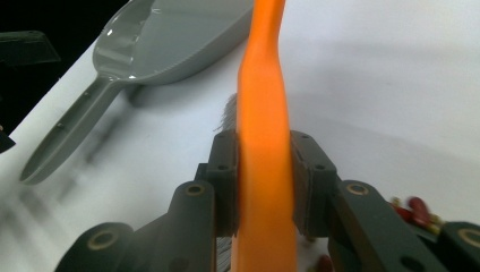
Operator: First claim: the grey handle at column 67, row 134 is nearer the camera than the orange brush handle at column 264, row 252. Second claim: the orange brush handle at column 264, row 252 is nearer the camera than the grey handle at column 67, row 134. Which is true, the second claim or the first claim?
Robot: the second claim
Operator: If the gripper were directly over the grey handle at column 67, row 134 but should be over the orange brush handle at column 264, row 252, which way should it shift to correct the error, right or left?
Robot: right
Operator: Right or left: which direction should I push the grey handle at column 67, row 134 to widen its gap from the photo's centre line?
Robot: left
